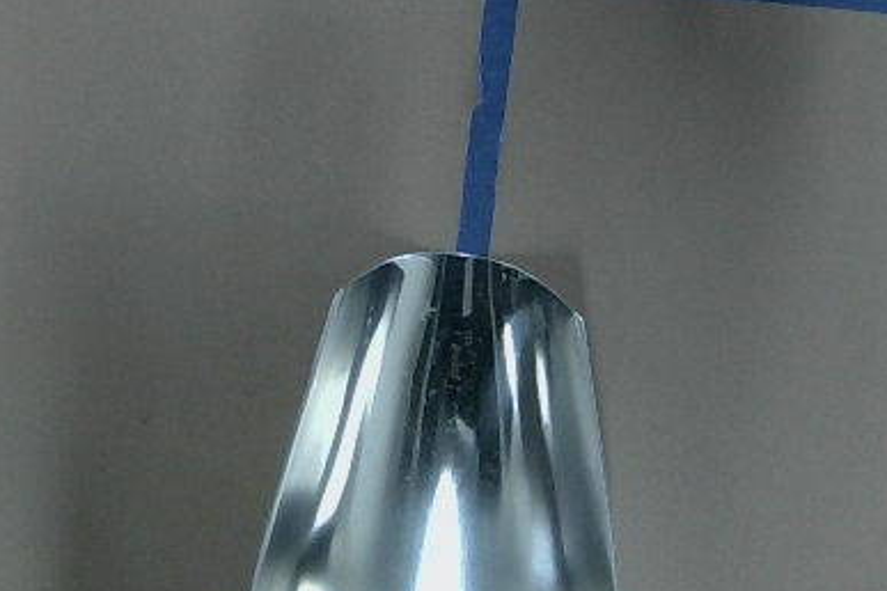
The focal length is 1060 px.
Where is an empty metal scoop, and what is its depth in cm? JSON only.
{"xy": [432, 523], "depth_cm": 28.7}
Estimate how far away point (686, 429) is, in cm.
31.6
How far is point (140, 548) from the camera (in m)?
0.325
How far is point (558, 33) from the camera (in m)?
0.321
